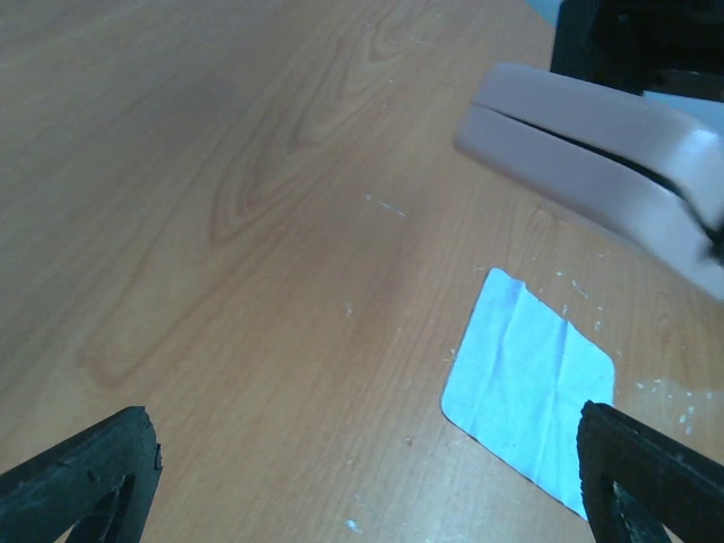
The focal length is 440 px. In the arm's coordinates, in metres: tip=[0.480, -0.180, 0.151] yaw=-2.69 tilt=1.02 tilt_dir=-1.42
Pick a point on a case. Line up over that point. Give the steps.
Case: at (588, 170)
Going straight down, the gripper lands at: (237, 481)
Error right in the picture ≈ 0.044 m
Error up in the picture ≈ 0.060 m
Picture right, in the arm's axes = (cos(yaw), sin(yaw)) = (cos(-2.69), sin(-2.69)) = (-0.900, -0.436)
Picture up, in the arm's axes = (-sin(yaw), cos(yaw)) = (0.436, -0.900)
Move = error right * picture right + error up * picture up = 0.044 * (-0.900, -0.436) + 0.060 * (0.436, -0.900) = (-0.013, -0.073) m
New position = tip + move = (0.480, -0.180) + (-0.013, -0.073) = (0.467, -0.253) m
Length of the move = sqrt((-0.013)^2 + (-0.073)^2) = 0.074 m
Lined up before the move (within 0.02 m)? 0.074 >= 0.02, so no
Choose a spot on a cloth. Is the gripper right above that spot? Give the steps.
Cloth: at (526, 385)
Going straight down, the gripper lands at: (237, 481)
Error right in the picture ≈ 0.193 m
Error up in the picture ≈ 0.069 m
Picture right, in the arm's axes = (cos(yaw), sin(yaw)) = (cos(-2.69), sin(-2.69)) = (-0.900, -0.436)
Picture up, in the arm's axes = (-sin(yaw), cos(yaw)) = (0.436, -0.900)
Move = error right * picture right + error up * picture up = 0.193 * (-0.900, -0.436) + 0.069 * (0.436, -0.900) = (-0.144, -0.146) m
New position = tip + move = (0.480, -0.180) + (-0.144, -0.146) = (0.336, -0.326) m
Length of the move = sqrt((-0.144)^2 + (-0.146)^2) = 0.205 m
Lined up (within 0.02 m)? 0.205 >= 0.02, so no
